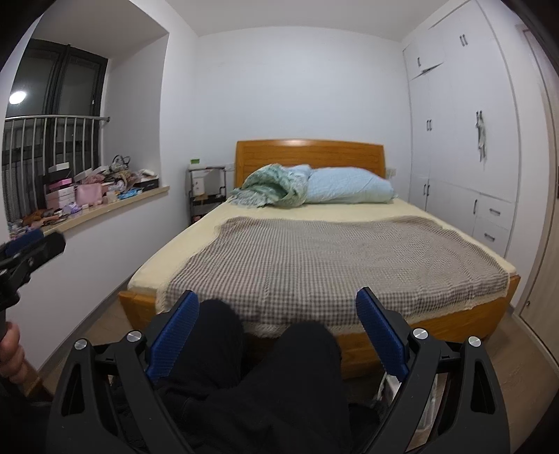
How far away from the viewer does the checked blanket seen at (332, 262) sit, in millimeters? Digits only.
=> 727
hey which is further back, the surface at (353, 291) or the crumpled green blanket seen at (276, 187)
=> crumpled green blanket seen at (276, 187)
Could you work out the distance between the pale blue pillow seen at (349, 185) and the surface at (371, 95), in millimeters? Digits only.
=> 1407
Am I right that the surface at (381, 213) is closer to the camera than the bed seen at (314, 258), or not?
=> no
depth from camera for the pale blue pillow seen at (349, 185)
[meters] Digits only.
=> 1.705
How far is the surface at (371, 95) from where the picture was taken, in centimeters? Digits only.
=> 203.4
